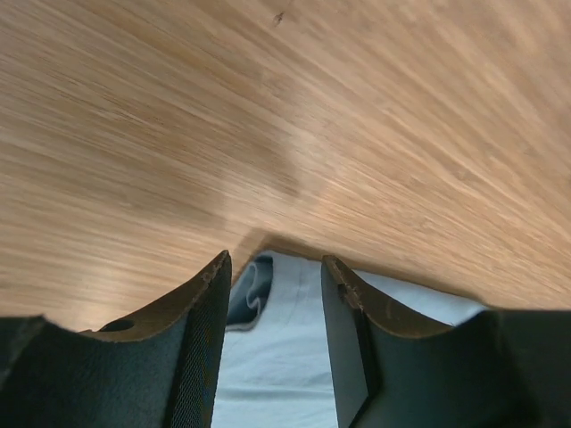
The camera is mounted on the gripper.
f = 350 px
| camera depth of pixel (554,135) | 18 cm |
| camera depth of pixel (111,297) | 17 cm |
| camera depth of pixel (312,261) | 19 cm |
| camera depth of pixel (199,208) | 15 cm |
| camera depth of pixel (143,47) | 11 cm |
